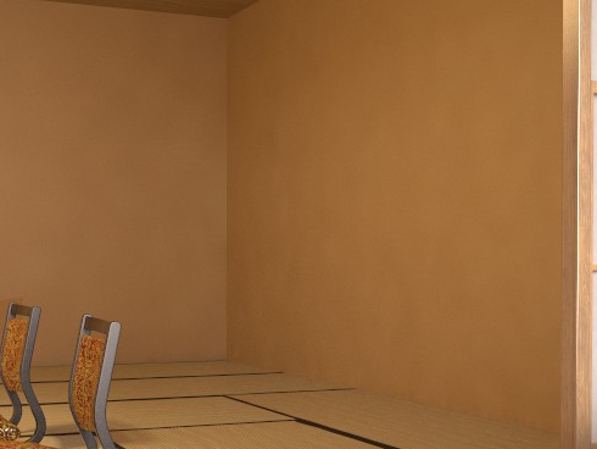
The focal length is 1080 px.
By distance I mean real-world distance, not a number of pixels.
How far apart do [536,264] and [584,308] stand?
2987 mm

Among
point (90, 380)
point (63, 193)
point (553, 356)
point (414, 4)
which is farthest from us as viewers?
point (63, 193)

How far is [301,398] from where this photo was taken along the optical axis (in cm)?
567

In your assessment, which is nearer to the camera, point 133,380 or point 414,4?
point 414,4

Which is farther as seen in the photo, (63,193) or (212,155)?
(212,155)

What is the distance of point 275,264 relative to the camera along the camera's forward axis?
7.12 metres

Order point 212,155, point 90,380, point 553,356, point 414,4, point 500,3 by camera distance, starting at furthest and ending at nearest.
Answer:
1. point 212,155
2. point 414,4
3. point 500,3
4. point 553,356
5. point 90,380

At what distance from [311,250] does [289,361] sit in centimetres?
77

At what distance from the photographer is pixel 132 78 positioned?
7631 mm

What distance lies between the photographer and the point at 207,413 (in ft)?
16.7

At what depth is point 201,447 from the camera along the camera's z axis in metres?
4.12

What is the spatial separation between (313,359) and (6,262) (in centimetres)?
222

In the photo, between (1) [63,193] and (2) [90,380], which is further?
(1) [63,193]

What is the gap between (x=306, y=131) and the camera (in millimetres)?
6752

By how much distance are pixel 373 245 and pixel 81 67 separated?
271 centimetres

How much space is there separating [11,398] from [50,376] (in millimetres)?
2296

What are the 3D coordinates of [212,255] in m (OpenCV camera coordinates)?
(-0.63, 0.23, 7.85)

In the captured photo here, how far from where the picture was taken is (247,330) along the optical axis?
7522mm

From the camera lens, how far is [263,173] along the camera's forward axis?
7328 mm

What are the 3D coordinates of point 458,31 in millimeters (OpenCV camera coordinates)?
(766, -925, 5292)

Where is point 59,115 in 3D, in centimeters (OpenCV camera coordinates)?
(-165, -75, 739)

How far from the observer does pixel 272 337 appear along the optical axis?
23.5ft

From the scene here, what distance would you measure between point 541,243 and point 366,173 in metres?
1.57
